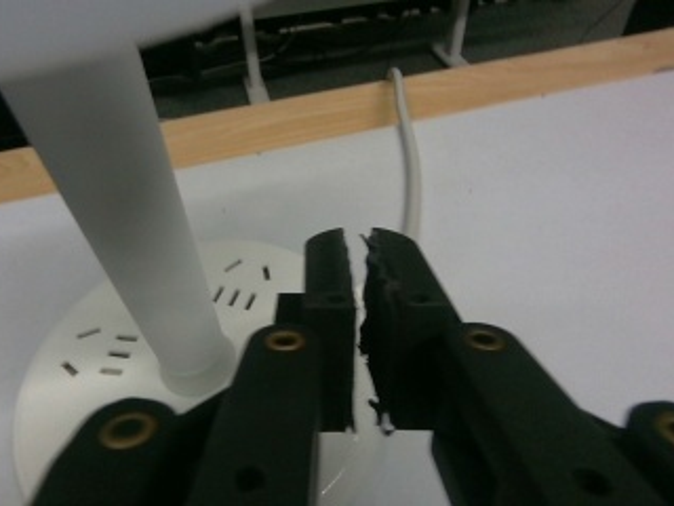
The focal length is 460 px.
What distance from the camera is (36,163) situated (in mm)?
305

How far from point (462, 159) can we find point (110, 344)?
8.24 inches

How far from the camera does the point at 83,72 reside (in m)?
0.070

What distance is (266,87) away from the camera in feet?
5.074

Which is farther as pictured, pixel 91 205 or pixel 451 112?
pixel 451 112

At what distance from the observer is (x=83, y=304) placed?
162 millimetres

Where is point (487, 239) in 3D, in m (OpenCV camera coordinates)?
(0.073, -0.007, 0.225)

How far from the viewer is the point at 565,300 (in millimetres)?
200

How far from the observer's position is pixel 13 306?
19.8 centimetres

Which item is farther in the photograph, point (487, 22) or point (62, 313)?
point (487, 22)

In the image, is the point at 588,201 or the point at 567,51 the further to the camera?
the point at 567,51

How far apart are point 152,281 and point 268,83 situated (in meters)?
1.601

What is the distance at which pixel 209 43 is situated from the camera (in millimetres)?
1527

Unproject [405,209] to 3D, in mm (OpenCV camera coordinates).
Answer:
(35, -22, 240)

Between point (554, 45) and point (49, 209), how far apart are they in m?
1.942

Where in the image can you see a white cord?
[409, 159]

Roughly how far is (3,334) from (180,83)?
158.1 centimetres

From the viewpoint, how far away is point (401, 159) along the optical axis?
26.9 centimetres
